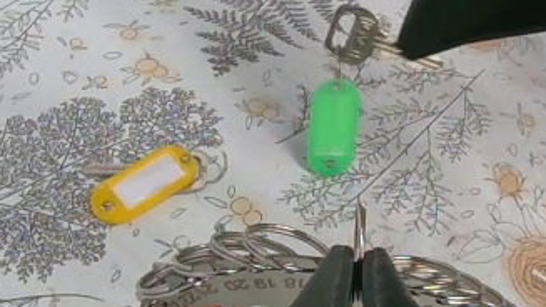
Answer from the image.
Operator: Need depth of the green-tagged key @ column 336, row 102 from the camera. In centimeters, please.
Robot: 29.9
Operator: Depth reading at the yellow-tagged key @ column 169, row 169? In centimeters, please.
Robot: 28.8
Operator: how far between the green-tagged key @ column 336, row 102 and the yellow-tagged key @ column 169, row 169
In centimeters, please.
Robot: 8.0
Operator: For a two-finger grasp, how wide is the green-tagged key @ column 336, row 102? In centimeters, please.
Robot: 2.2
Operator: Give me a length estimate for the green-tagged key @ column 336, row 102. In centimeters, please.
Robot: 4.5
Operator: What is the length of the yellow-tagged key @ column 169, row 169 at its widest or tallest, whichever is longer? In centimeters, please.
Robot: 4.9
